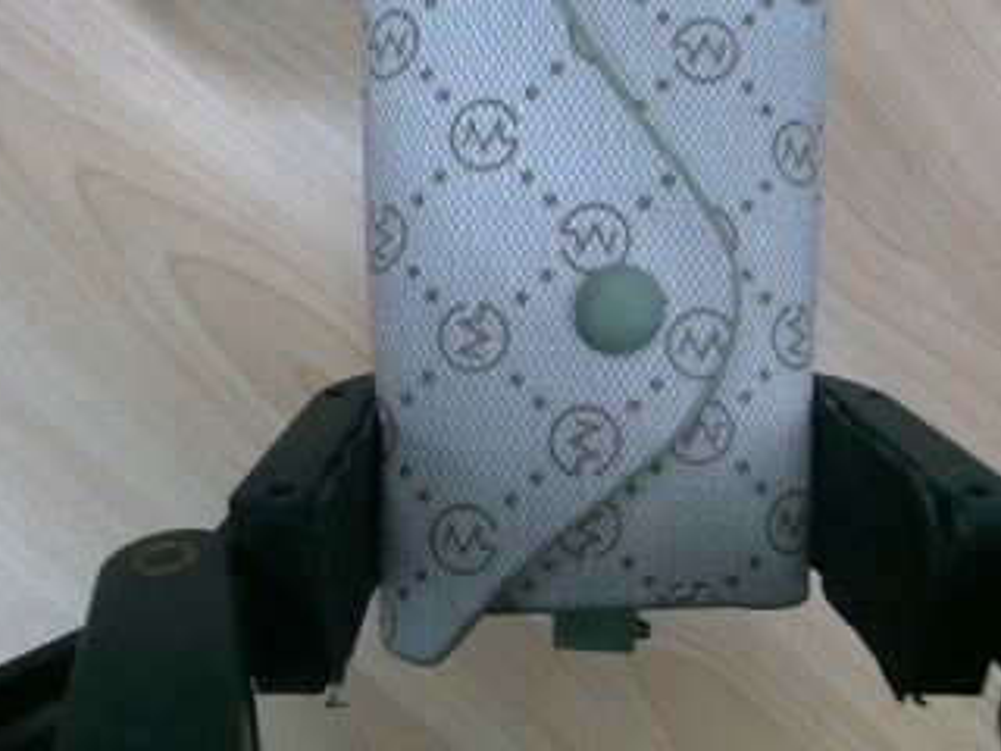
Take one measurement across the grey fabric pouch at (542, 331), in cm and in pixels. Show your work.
Actual size ≈ 5.5 cm
Edges: (376, 331), (811, 331)
Size in pixels = 811 - 376 = 435 px
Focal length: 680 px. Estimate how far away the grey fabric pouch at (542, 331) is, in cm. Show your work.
Distance = focal length * actual size / size in pixels = 680 * 5.5 / 435 = 8.6 cm
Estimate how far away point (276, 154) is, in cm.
16.4
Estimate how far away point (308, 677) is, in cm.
7.1
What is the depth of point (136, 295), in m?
0.160
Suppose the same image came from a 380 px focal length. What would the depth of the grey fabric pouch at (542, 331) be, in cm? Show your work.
Distance = focal length * actual size / size in pixels = 380 * 5.5 / 435 = 4.8 cm
